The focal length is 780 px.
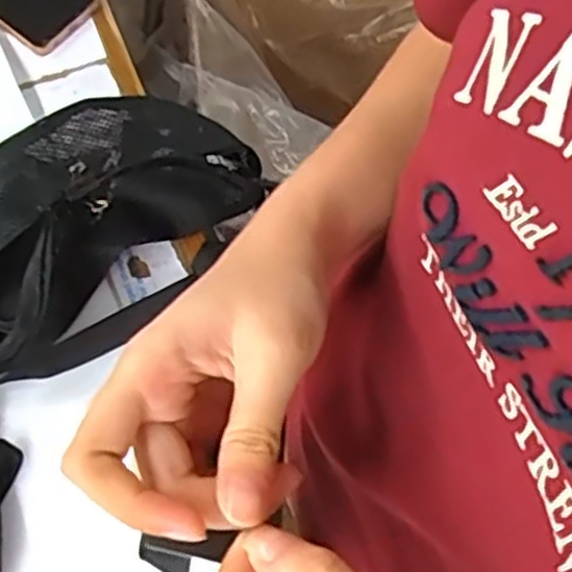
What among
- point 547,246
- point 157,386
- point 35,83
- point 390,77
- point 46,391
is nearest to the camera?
point 547,246

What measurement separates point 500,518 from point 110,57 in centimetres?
53.0

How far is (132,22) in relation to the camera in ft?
3.651

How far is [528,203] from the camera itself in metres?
0.219

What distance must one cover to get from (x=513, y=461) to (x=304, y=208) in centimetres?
11.5

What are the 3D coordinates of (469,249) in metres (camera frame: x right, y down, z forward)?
(0.054, -0.011, 0.241)

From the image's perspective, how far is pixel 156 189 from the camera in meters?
0.537

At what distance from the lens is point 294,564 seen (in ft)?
0.754

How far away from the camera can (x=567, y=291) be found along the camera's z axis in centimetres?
21.2

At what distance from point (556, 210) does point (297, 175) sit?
135 mm

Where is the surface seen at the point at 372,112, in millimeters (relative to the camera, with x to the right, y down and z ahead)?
(38, -78, 353)

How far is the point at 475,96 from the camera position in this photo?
23.4cm

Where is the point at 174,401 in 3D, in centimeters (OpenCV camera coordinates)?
(-3.8, 3.9, 26.2)

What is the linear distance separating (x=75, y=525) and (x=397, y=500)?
285mm

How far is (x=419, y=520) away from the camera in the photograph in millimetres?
296

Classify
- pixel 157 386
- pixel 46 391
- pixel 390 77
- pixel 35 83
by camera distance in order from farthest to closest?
pixel 35 83 > pixel 46 391 > pixel 390 77 > pixel 157 386

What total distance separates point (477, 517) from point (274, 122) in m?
0.596

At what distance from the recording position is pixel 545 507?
24.7 centimetres

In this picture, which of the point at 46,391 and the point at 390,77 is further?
the point at 46,391

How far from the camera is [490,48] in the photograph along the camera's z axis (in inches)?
9.20

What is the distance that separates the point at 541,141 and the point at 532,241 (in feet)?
0.088

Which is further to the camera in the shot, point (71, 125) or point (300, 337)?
point (71, 125)
